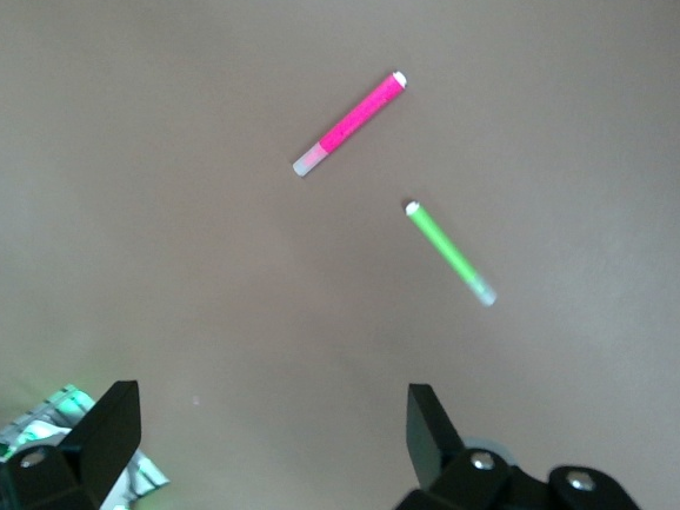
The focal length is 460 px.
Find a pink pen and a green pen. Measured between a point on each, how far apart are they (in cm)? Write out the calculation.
Pink pen: pixel (388, 91), depth: about 41.0 cm
Green pen: pixel (425, 222), depth: about 44.6 cm
Difference in the image plane: about 12.5 cm
Depth difference = 44.6 - 41.0 = 3.6 cm
Distance = sqrt(difference in the image plane^2 + depth difference^2) = sqrt(12.5^2 + 3.6^2) = 13.0 cm
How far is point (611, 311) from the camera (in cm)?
45.4
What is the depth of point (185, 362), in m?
0.56
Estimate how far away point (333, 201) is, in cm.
46.2
